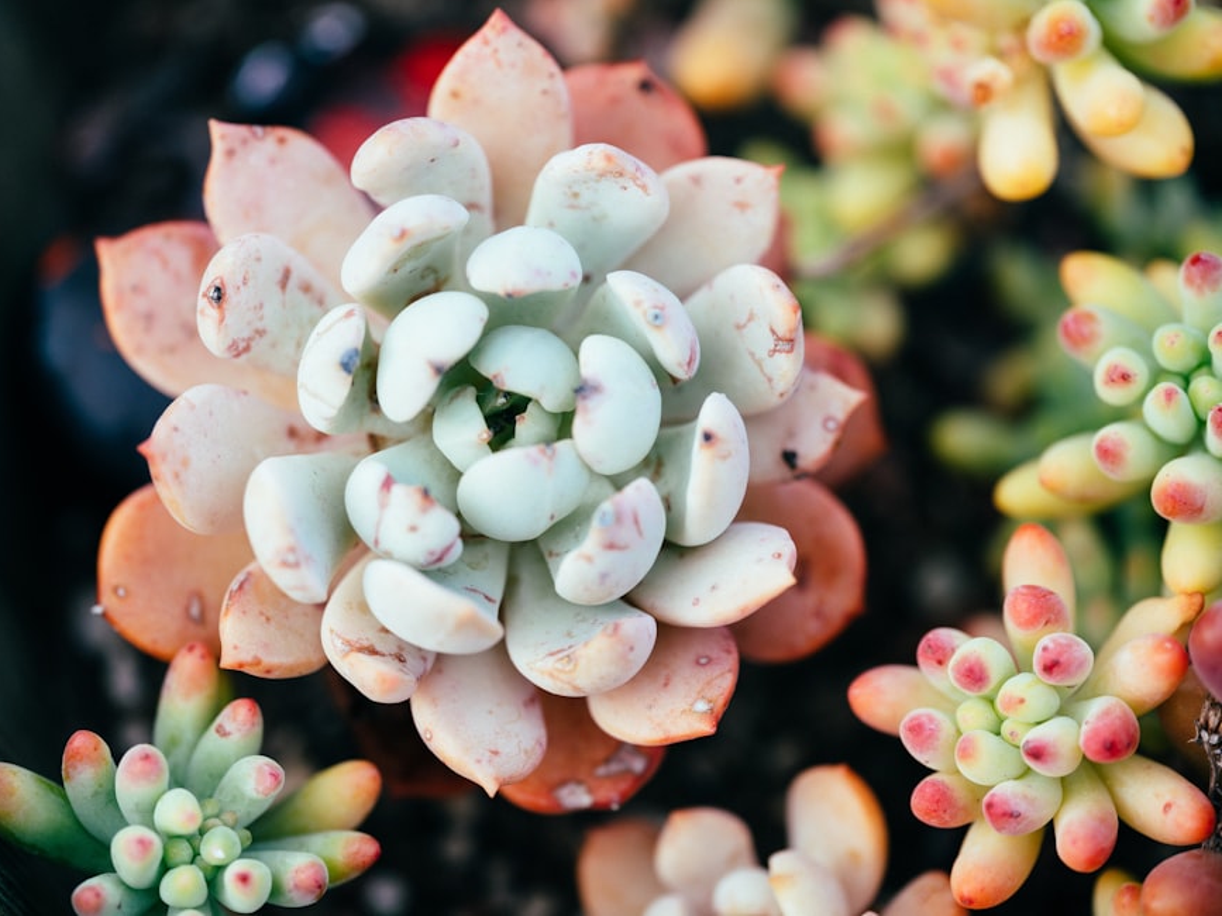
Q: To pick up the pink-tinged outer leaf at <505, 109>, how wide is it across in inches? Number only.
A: 0.7
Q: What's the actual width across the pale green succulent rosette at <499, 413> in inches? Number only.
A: 3.7
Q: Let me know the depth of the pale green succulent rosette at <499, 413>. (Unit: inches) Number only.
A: 9.9
